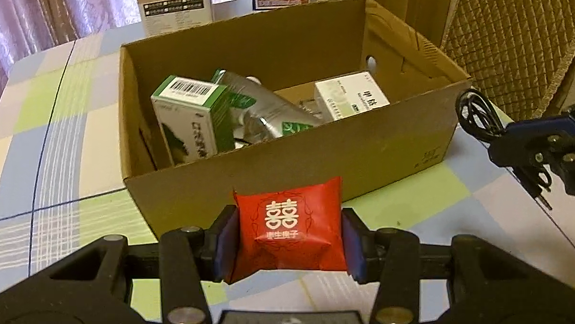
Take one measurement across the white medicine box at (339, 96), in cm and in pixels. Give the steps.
True size: about 7.6 cm
Edge pixels: (317, 103), (378, 86)
Apparent size = sqrt((378 - 317)^2 + (103 - 86)^2) = 63 px
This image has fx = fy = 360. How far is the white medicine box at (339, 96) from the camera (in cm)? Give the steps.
Depth = focal length * true size / apparent size = 360 * 7.6 / 63 = 43.4 cm
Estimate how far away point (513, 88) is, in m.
0.832
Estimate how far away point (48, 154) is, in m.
0.420
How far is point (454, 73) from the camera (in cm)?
34.4
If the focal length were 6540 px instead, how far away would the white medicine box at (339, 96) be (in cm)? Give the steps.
Depth = focal length * true size / apparent size = 6540 * 7.6 / 63 = 789.0 cm
